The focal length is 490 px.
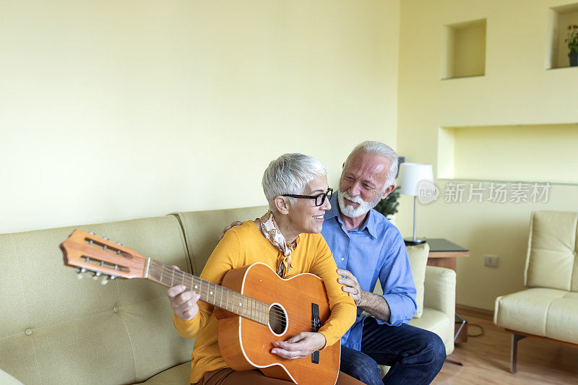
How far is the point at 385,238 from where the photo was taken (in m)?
2.16

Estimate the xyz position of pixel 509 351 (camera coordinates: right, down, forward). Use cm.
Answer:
(152, 110, 341)

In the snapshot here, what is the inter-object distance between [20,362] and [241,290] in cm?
73

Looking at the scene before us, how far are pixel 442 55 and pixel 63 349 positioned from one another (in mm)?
3826

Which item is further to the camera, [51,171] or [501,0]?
[501,0]

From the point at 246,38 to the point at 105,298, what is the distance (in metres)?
1.83

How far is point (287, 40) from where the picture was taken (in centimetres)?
333

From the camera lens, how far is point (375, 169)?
2.18 metres

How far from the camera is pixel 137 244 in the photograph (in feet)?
6.34

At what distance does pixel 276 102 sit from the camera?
327 cm

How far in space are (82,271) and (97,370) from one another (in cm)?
84

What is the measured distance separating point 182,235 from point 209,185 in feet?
2.37

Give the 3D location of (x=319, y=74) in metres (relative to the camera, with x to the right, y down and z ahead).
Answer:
(0.23, -0.87, 3.63)

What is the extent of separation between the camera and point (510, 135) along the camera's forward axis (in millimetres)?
4188

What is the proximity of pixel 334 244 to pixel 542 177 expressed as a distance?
8.75 ft

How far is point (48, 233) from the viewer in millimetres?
1711

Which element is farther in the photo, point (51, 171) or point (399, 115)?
point (399, 115)

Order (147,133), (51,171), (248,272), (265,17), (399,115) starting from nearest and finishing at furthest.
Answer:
1. (248,272)
2. (51,171)
3. (147,133)
4. (265,17)
5. (399,115)

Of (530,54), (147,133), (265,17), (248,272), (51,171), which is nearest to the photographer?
(248,272)

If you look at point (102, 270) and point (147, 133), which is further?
point (147, 133)

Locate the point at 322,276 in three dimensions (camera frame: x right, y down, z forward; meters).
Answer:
(0.13, 0.32, 1.86)

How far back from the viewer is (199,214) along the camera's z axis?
7.33 ft

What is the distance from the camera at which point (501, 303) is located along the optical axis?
309 centimetres
